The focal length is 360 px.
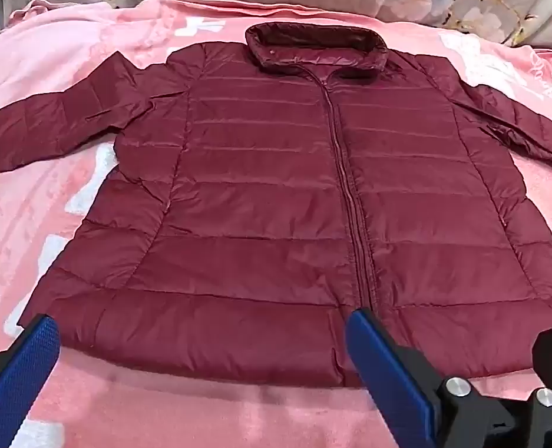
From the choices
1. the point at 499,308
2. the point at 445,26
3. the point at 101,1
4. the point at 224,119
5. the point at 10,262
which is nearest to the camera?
the point at 499,308

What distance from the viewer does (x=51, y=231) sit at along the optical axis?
0.32m

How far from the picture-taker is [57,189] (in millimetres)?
353

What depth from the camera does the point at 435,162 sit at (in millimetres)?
389

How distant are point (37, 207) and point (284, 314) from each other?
0.955 ft

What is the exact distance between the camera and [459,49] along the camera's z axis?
0.66 metres

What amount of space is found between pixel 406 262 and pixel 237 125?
250 millimetres

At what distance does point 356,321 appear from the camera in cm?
11.1

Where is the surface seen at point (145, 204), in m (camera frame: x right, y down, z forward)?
(-0.121, -0.018, 0.321)

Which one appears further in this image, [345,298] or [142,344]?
[345,298]

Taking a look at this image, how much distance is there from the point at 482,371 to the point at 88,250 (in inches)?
12.93

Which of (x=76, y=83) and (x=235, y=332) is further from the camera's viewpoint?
(x=76, y=83)

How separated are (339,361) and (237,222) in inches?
5.77

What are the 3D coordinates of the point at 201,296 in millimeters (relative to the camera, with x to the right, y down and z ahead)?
(-52, 53, 252)

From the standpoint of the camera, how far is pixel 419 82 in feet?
1.69

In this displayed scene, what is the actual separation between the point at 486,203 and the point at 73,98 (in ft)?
1.86

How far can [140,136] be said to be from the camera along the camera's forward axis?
389mm

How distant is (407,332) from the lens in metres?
0.24

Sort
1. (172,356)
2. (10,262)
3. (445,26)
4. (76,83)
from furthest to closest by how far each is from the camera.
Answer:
1. (445,26)
2. (76,83)
3. (10,262)
4. (172,356)

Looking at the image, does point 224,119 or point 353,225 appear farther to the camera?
point 224,119

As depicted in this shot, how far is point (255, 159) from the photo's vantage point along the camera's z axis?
1.217 ft

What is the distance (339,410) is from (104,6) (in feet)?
2.65

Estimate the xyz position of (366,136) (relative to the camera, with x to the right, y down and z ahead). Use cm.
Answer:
(11.1, -10.2, 41.8)
